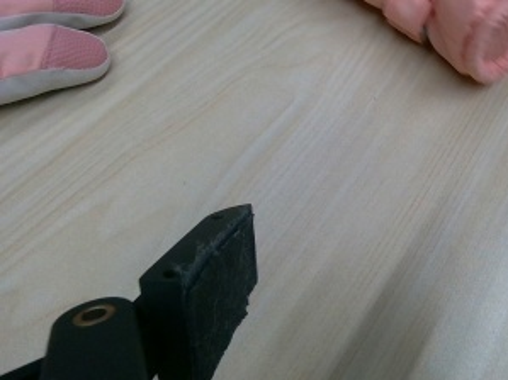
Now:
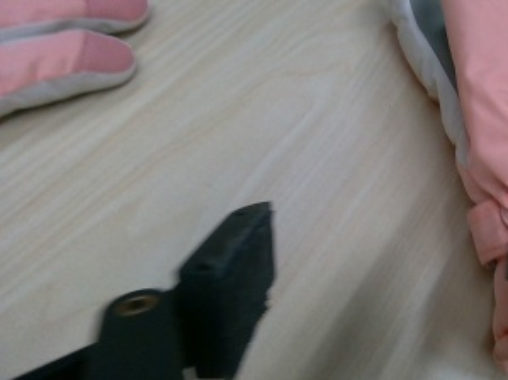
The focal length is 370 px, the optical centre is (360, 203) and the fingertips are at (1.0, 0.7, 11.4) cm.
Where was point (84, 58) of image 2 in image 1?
[52, 53]
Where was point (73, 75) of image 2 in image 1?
[42, 71]
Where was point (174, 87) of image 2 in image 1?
[150, 82]
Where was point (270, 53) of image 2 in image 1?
[251, 46]
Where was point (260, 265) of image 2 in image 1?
[236, 270]
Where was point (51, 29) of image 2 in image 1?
[18, 24]
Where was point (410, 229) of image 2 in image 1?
[394, 226]
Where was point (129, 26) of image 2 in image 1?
[104, 20]
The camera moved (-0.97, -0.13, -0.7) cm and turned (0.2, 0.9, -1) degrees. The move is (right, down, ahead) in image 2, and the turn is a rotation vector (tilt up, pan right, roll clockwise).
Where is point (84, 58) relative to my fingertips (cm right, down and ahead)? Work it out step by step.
Match in image 1: (52, 53)
Lens distortion: small
With the camera's turn undone = (52, 53) rotated by (-0.2, -0.9, 1) degrees = (45, 47)
Disparity in x = 45 - 84 = -39 px
Pixels from centre = 45 - 360 = -315 px
Depth = (focal length · move right - pixels from centre · move ahead) / disparity = (370 · (-0.97) - (-315) · (-0.7)) / (-39) = (-358.9 - 220.5) / (-39) = -579.4 / (-39) = 14.9 cm
Right of the camera ≈ -11.3 cm
Down from the camera ≈ -5.9 cm
Offset = (right, down, depth) - fingertips = (-11.3, -5.9, 14.9) - (1.0, 0.7, 11.4) = (-12.3, -6.6, 3.5) cm
Between the fingers? no
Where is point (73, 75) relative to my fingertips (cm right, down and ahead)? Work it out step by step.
Match in image 1: (42, 71)
Lens distortion: small
With the camera's turn undone = (42, 71) rotated by (-0.2, -0.9, 1) degrees = (35, 65)
Disparity in x = 35 - 73 = -38 px
Pixels from centre = 35 - 360 = -325 px
Depth = (focal length · move right - pixels from centre · move ahead) / disparity = (370 · (-0.97) - (-325) · (-0.7)) / (-38) = (-358.9 - 227.5) / (-38) = -586.4 / (-38) = 15.4 cm
Right of the camera ≈ -12.1 cm
Down from the camera ≈ -5.4 cm
Offset = (right, down, depth) - fingertips = (-12.1, -5.4, 15.4) - (1.0, 0.7, 11.4) = (-13.1, -6.1, 4.0) cm
Between the fingers? no
